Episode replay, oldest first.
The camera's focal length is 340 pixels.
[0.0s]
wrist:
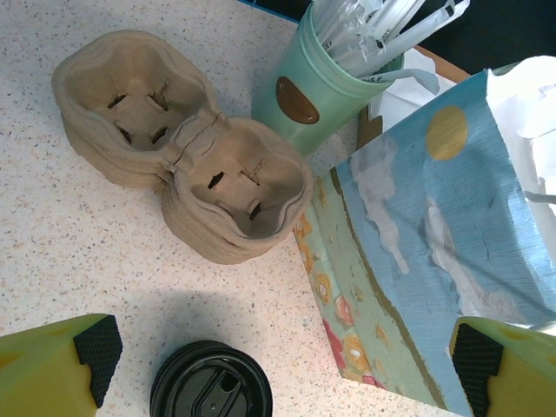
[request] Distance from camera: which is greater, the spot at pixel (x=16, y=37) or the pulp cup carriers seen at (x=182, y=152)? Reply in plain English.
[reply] Given the spot at pixel (x=16, y=37) and the pulp cup carriers seen at (x=182, y=152), the farther one from the lens is the spot at pixel (x=16, y=37).
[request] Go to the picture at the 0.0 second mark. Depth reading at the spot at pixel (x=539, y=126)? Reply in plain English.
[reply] The z-distance from the camera to the spot at pixel (x=539, y=126) is 24.4 centimeters.
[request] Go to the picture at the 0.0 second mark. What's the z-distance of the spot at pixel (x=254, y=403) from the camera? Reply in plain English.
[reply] The distance from the camera to the spot at pixel (x=254, y=403) is 28.3 centimeters.
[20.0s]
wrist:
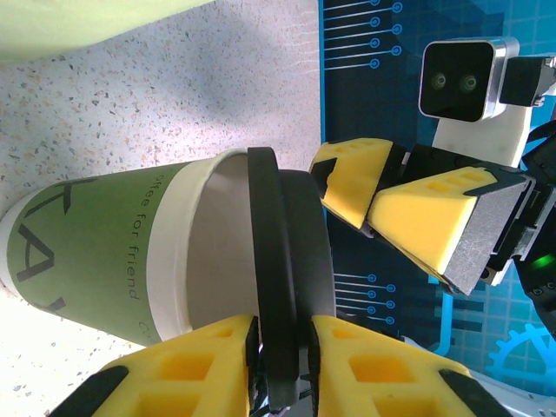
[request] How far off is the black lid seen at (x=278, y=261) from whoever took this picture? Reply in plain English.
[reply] By my estimate, the black lid seen at (x=278, y=261) is 8.5 centimeters from the camera.
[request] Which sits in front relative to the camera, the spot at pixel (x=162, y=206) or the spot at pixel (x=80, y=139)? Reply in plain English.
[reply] Between the spot at pixel (x=80, y=139) and the spot at pixel (x=162, y=206), the nearer to the camera turns out to be the spot at pixel (x=162, y=206).
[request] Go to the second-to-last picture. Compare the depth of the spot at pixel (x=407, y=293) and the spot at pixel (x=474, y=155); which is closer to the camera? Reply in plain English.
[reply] Between the spot at pixel (x=474, y=155) and the spot at pixel (x=407, y=293), the nearer to the camera turns out to be the spot at pixel (x=474, y=155).
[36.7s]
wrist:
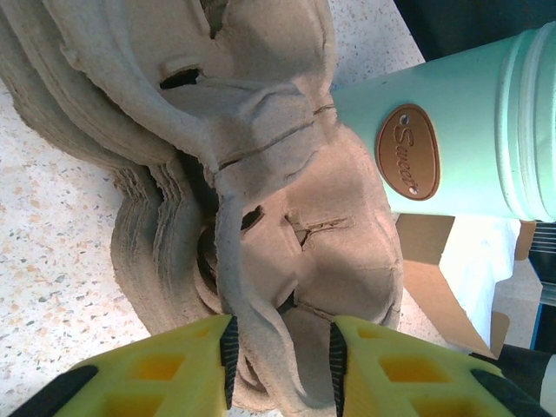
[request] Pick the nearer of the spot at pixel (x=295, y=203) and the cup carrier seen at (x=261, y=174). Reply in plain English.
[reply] Weighing the spot at pixel (x=295, y=203) against the cup carrier seen at (x=261, y=174) for camera distance, the nearer is the cup carrier seen at (x=261, y=174).
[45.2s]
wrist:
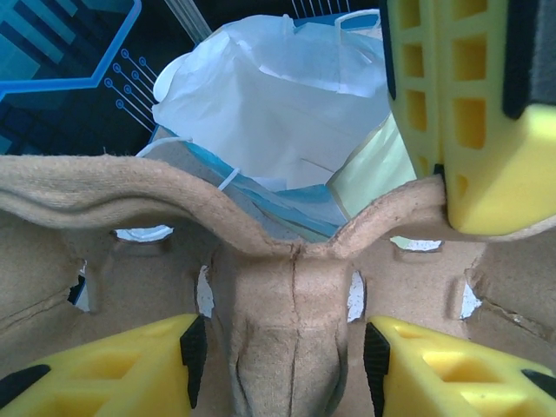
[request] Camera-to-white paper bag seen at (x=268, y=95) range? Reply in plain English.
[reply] From the lens, the white paper bag seen at (x=268, y=95) is about 39.0 centimeters away.
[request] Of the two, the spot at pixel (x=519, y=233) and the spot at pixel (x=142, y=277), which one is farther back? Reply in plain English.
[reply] Between the spot at pixel (x=142, y=277) and the spot at pixel (x=519, y=233), the one that lies farther from the camera is the spot at pixel (x=142, y=277).
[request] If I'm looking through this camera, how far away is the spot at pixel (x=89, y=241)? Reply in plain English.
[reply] The spot at pixel (x=89, y=241) lies at roughly 11.3 centimeters from the camera.
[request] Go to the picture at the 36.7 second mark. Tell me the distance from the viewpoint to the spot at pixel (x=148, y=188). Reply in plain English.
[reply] The spot at pixel (x=148, y=188) is at a depth of 11.3 centimeters.
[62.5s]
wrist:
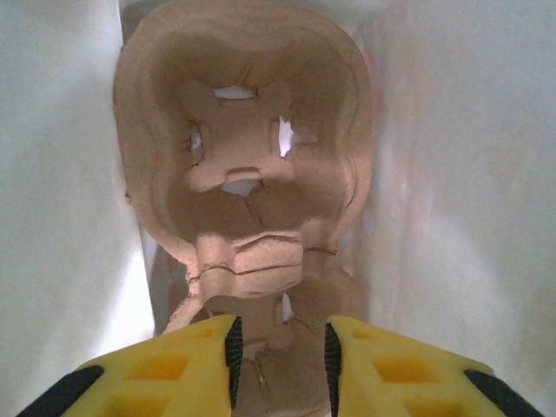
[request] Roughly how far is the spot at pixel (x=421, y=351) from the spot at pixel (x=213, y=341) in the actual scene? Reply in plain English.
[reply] The segment joining the spot at pixel (x=421, y=351) and the spot at pixel (x=213, y=341) has a length of 4.4 centimeters.
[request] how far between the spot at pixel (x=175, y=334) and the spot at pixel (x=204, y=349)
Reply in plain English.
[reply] The spot at pixel (x=175, y=334) and the spot at pixel (x=204, y=349) are 1.0 centimeters apart.
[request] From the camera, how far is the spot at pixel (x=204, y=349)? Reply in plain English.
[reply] From where the picture was taken, the spot at pixel (x=204, y=349) is about 7.0 centimeters away.
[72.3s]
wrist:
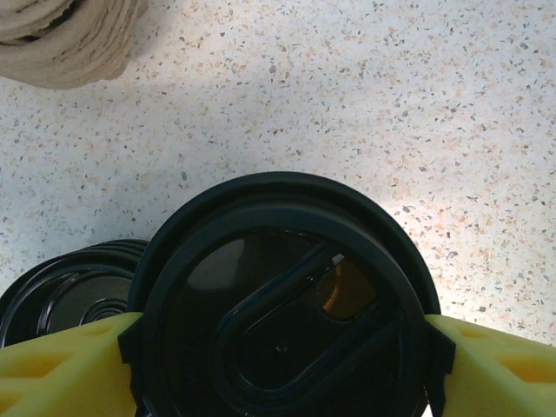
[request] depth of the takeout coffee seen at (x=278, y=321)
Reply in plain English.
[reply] The camera sees the takeout coffee seen at (x=278, y=321) at a depth of 9.1 centimeters.
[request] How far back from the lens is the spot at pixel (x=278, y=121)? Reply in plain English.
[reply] From the viewpoint of this photo, the spot at pixel (x=278, y=121) is 20.7 centimeters away.
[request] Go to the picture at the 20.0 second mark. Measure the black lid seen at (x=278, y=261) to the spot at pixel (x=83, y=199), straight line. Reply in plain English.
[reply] A string stretched from the black lid seen at (x=278, y=261) to the spot at pixel (x=83, y=199) would measure 8.4 centimeters.
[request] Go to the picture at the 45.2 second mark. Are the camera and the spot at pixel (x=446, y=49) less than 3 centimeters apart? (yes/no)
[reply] no
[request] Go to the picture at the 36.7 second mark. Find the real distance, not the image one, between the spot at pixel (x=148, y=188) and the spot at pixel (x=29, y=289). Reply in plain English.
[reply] The actual distance between the spot at pixel (x=148, y=188) and the spot at pixel (x=29, y=289) is close to 9.7 centimeters.
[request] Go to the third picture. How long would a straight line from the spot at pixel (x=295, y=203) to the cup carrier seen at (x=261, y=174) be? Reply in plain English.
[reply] The Euclidean distance from the spot at pixel (x=295, y=203) to the cup carrier seen at (x=261, y=174) measures 5.9 centimeters.
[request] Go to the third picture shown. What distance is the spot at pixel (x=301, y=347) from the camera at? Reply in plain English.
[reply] The distance from the camera to the spot at pixel (x=301, y=347) is 14.9 centimeters.
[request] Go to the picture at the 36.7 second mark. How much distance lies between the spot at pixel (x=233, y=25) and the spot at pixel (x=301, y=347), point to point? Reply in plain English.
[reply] Measured in 3D, the distance from the spot at pixel (x=233, y=25) to the spot at pixel (x=301, y=347) is 13.8 centimeters.
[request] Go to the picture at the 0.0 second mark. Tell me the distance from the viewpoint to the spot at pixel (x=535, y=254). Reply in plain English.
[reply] The spot at pixel (x=535, y=254) appears at a camera distance of 15.7 centimeters.
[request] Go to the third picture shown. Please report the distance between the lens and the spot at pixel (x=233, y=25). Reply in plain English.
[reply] Looking through the camera, the spot at pixel (x=233, y=25) is about 13.2 centimeters away.
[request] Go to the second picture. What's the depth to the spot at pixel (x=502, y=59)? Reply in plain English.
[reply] Along the camera's viewing axis, the spot at pixel (x=502, y=59) is 17.0 centimeters out.
